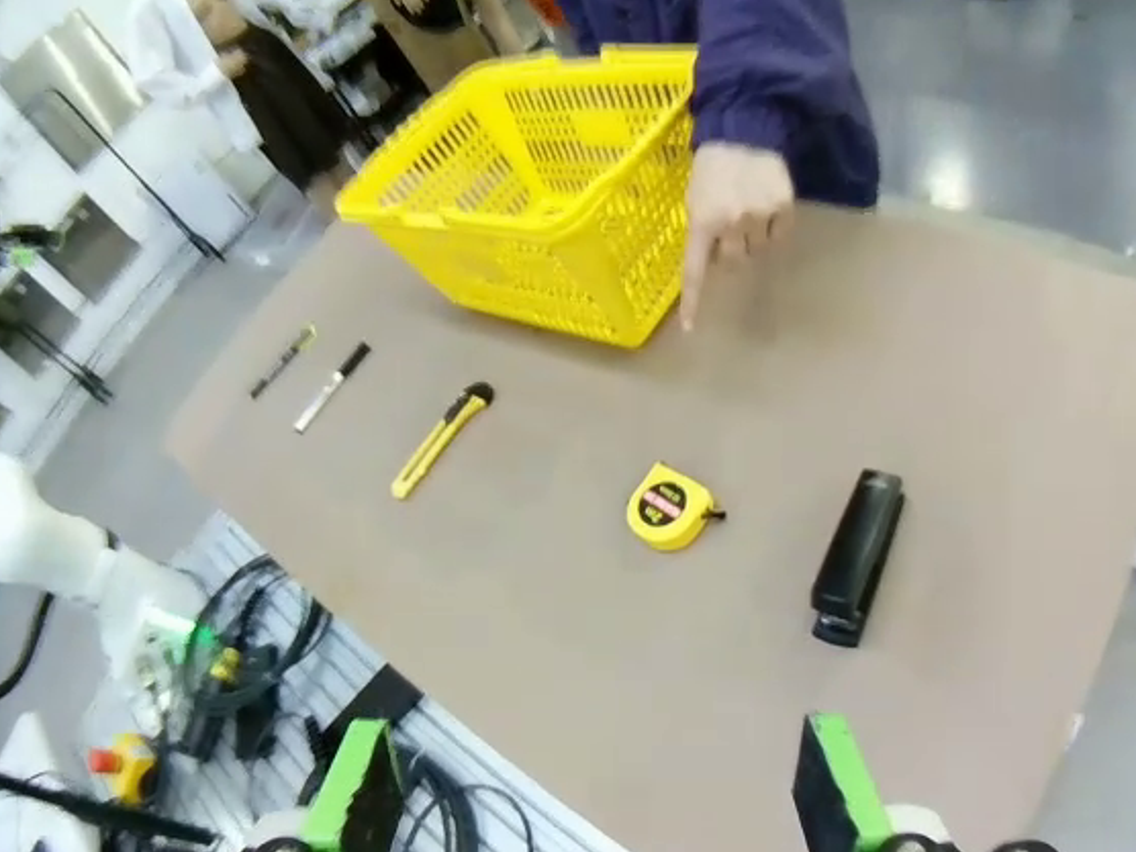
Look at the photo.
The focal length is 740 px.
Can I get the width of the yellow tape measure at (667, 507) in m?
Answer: 0.063 m
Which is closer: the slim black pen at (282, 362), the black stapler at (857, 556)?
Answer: the black stapler
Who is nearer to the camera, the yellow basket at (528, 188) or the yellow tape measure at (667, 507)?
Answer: the yellow tape measure
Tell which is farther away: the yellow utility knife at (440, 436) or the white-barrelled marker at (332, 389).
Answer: the white-barrelled marker
